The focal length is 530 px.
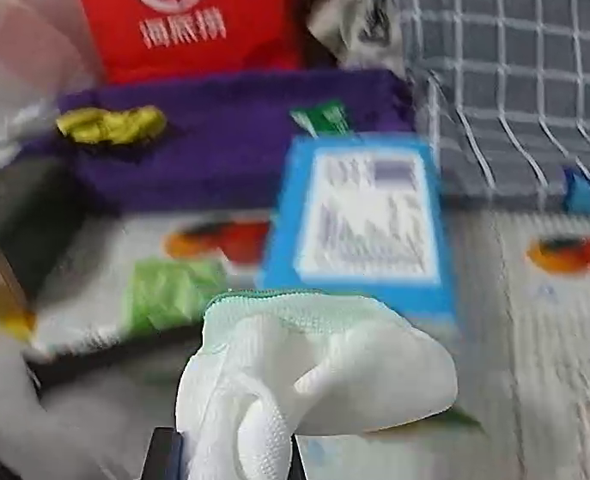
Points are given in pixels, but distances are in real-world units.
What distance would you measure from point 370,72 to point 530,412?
0.373m

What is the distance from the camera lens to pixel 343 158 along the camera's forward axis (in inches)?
12.51

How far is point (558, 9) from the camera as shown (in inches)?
16.29

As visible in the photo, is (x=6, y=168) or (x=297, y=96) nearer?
(x=6, y=168)

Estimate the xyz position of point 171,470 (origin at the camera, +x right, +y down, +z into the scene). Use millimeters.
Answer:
(-23, 44, 93)

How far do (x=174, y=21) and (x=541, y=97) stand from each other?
0.376m

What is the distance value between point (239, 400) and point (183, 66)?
523 millimetres

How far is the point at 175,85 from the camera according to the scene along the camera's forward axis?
0.552m

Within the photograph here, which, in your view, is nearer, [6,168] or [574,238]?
[574,238]

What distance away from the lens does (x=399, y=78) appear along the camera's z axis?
0.490 m

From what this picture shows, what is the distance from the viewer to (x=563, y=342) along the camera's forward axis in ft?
0.859

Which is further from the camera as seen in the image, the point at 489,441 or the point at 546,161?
the point at 546,161

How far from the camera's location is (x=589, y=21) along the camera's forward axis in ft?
1.351

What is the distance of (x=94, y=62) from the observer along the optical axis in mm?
632

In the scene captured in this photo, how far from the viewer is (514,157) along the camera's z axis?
1.224 feet

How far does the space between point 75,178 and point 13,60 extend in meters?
0.238

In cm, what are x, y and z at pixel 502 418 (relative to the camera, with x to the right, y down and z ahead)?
(10.2, 8.1, 22.9)
